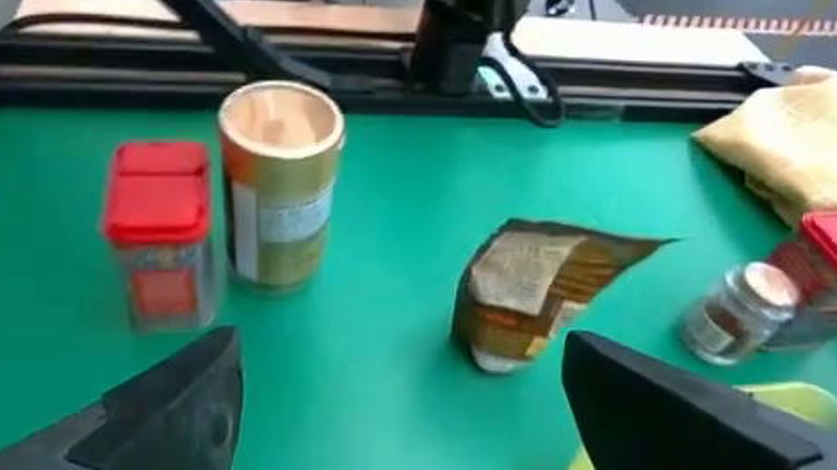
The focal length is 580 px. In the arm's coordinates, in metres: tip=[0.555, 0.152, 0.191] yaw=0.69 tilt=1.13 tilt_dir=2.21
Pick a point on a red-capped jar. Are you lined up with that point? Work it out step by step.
Red-capped jar: at (155, 232)
Where the gripper would land if lowered straight down: below the picture
Offset right in the picture ≈ -0.094 m
Offset up in the picture ≈ 0.132 m
Picture right, in the arm's axes = (cos(yaw), sin(yaw)) = (cos(0.69), sin(0.69)) = (0.771, 0.637)
Picture up, in the arm's axes = (-sin(yaw), cos(yaw)) = (-0.637, 0.771)
Move = offset right × picture right + offset up × picture up = -0.094 × (0.771, 0.637) + 0.132 × (-0.637, 0.771) = (-0.157, 0.042) m
Target = tip + move = (0.555, 0.152) + (-0.157, 0.042) = (0.398, 0.194) m
Length of the move = √((-0.157)² + 0.042²) = 0.163 m
Lined up (within 0.02 m)? 0.163 ≥ 0.02, so no
